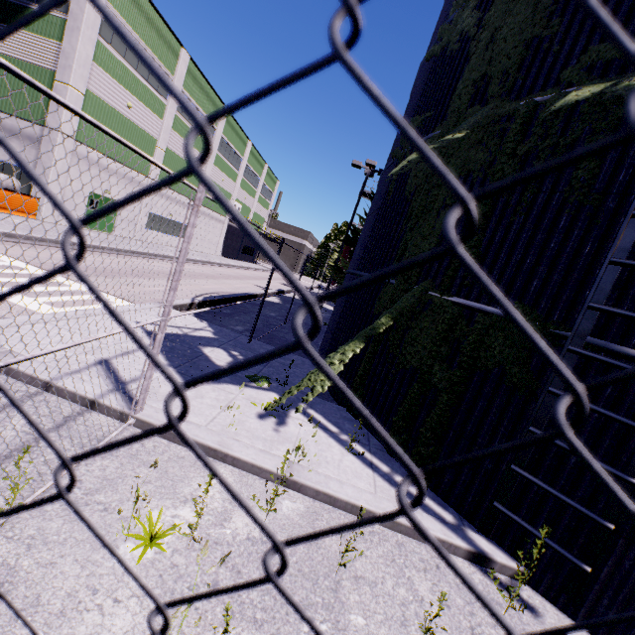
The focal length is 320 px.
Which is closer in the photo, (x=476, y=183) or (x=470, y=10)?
(x=476, y=183)

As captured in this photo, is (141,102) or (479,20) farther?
(141,102)

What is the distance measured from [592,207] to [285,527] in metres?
5.19

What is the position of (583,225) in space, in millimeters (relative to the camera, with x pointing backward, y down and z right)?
(-3924, -1134, 3292)

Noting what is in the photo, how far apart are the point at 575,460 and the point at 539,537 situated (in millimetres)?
943

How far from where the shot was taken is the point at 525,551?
3.83 meters

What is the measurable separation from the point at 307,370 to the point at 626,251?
638 cm

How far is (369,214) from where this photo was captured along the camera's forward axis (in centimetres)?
931

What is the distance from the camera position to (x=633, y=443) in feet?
11.0

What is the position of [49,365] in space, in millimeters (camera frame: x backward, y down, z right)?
(-4465, 677, -3774)

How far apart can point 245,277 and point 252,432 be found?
2543 cm

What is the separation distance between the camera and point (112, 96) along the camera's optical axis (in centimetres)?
2014

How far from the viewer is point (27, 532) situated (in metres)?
2.49

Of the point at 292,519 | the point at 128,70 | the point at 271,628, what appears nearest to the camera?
the point at 271,628

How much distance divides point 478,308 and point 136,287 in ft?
37.6

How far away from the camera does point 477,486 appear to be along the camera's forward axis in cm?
432

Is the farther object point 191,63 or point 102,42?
point 191,63

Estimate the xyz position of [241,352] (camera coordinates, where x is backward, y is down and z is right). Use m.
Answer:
(-7.85, 0.87, -1.88)

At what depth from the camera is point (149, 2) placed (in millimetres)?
20266

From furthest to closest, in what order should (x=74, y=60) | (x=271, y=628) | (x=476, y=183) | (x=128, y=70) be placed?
(x=128, y=70) → (x=74, y=60) → (x=476, y=183) → (x=271, y=628)

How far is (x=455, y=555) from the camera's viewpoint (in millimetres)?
3842

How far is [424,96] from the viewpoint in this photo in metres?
7.56

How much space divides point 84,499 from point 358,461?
3421 millimetres
